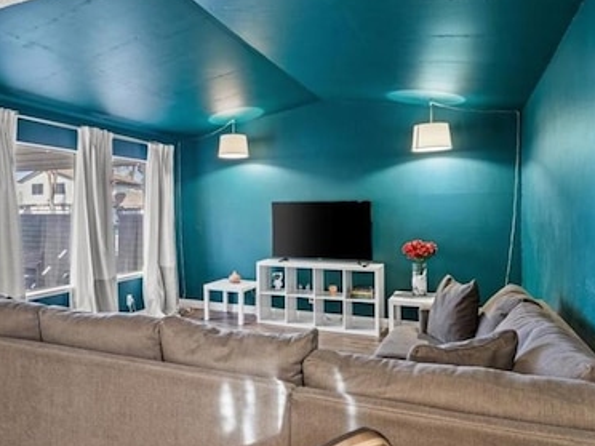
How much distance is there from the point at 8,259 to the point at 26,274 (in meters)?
0.57

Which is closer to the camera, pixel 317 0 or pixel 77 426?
pixel 77 426

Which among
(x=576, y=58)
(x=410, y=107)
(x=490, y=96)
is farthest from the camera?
(x=410, y=107)

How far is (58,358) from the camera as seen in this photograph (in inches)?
73.0

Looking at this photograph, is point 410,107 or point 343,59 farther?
point 410,107

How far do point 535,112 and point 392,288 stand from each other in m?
2.36

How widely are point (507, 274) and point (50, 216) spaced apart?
4.82 m

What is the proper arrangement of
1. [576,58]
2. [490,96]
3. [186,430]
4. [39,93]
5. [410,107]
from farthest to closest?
1. [410,107]
2. [490,96]
3. [39,93]
4. [576,58]
5. [186,430]

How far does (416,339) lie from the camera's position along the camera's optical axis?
337 centimetres

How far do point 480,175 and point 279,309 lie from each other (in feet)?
9.08

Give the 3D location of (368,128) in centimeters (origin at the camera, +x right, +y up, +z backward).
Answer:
(80, 111, -587)

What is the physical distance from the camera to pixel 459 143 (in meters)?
5.53

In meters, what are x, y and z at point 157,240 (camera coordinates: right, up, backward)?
(-1.86, -0.23, -6.22)

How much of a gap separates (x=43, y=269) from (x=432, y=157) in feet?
14.3

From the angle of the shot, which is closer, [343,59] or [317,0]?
[317,0]

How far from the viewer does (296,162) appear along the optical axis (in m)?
6.17

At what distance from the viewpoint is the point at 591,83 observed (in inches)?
98.1

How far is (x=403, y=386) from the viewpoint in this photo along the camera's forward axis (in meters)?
1.59

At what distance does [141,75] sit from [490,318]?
10.7ft

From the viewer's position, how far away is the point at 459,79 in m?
4.34

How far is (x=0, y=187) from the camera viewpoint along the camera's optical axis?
12.8ft

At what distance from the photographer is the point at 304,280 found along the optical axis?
614cm

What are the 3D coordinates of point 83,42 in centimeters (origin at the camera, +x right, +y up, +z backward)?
(-150, 127, -322)
